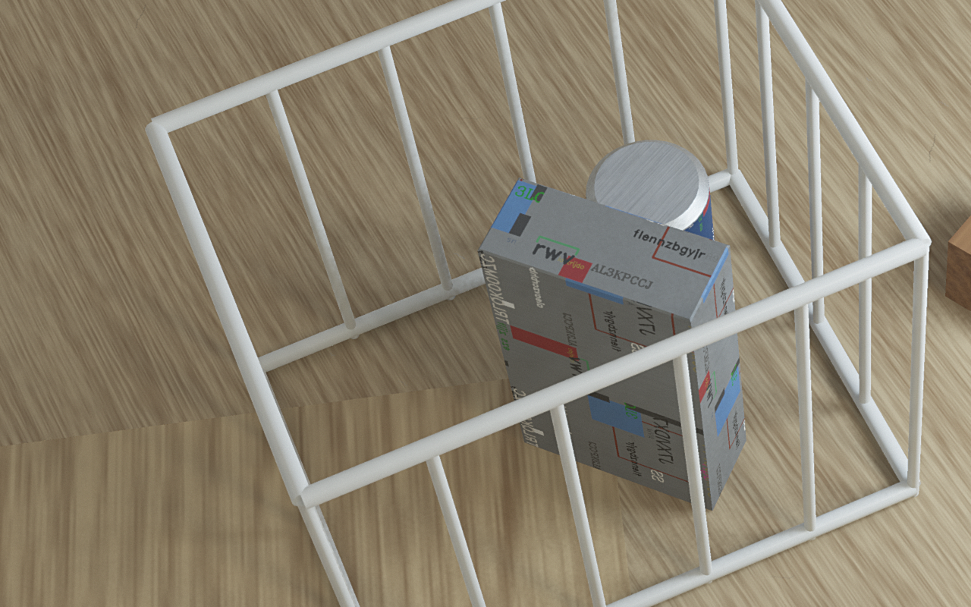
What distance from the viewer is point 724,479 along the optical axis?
3.520ft

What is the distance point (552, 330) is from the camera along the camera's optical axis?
99.6cm

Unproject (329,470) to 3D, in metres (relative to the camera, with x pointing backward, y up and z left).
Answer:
(-1.110, -0.078, 0.073)

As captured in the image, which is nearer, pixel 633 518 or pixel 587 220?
pixel 587 220

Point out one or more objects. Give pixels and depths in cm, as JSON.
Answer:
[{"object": "box", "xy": [604, 309], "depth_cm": 96.1}]

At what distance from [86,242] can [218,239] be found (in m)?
0.069

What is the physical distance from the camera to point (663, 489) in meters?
1.075

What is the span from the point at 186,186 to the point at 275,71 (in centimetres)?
6.4

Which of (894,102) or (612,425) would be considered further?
(894,102)

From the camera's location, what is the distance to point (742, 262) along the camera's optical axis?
1.142 m

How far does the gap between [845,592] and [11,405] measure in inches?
16.30

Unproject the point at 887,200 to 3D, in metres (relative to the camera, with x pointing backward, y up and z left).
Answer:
(-0.907, 0.040, -0.155)

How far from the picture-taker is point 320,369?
1.141 m

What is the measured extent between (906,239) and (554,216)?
0.496 feet

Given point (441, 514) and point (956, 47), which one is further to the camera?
point (956, 47)

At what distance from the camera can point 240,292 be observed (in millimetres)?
1172

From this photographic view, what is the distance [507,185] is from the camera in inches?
46.67

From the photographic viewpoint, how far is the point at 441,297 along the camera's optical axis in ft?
3.758
